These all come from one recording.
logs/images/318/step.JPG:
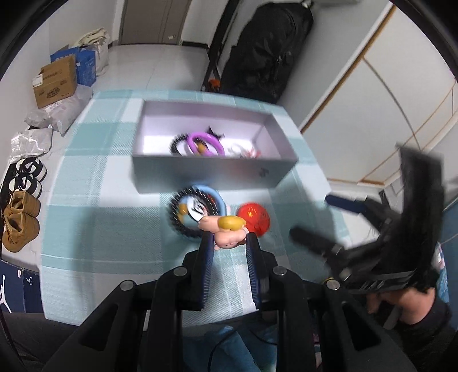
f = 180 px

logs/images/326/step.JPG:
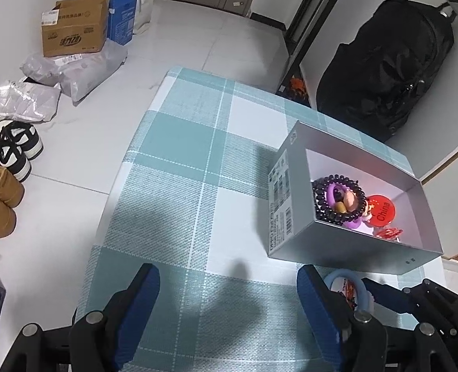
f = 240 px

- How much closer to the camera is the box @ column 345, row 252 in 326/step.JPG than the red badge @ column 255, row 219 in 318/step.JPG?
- 4.1 centimeters.
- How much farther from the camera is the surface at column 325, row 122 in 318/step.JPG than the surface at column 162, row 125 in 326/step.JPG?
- 23.3 centimeters.
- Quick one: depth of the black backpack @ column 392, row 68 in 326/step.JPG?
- About 37.5 centimeters.
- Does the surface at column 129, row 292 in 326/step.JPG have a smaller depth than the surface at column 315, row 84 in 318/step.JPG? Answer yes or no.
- Yes.
